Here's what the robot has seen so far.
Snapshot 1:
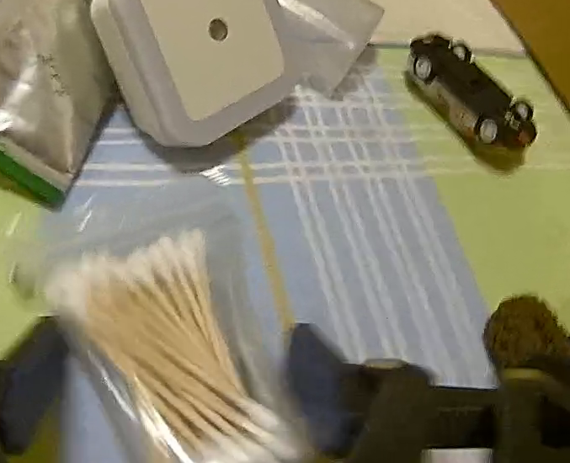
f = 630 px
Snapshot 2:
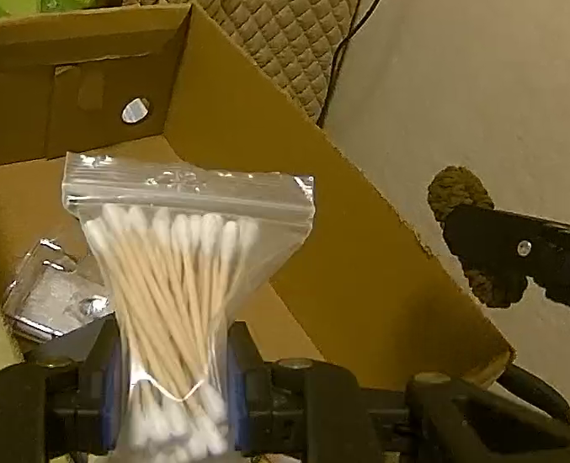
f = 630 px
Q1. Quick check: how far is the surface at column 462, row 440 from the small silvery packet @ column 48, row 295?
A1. 323 mm

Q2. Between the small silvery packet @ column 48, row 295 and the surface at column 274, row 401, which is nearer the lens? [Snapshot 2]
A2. the surface at column 274, row 401

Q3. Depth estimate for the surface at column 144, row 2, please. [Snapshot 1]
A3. 181 mm

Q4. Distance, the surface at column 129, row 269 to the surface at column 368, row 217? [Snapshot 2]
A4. 227 mm

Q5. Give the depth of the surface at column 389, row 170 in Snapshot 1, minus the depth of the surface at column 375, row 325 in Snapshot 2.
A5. -138 mm

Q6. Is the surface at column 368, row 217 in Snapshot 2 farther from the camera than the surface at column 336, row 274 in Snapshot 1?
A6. yes

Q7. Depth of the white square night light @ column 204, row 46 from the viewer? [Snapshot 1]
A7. 196 mm

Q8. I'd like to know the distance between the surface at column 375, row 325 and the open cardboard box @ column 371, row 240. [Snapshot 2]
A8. 54 mm

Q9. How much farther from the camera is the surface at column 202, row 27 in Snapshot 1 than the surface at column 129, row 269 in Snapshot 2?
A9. 44 mm

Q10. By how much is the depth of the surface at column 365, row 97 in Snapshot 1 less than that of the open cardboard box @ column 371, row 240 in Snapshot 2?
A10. 105 mm

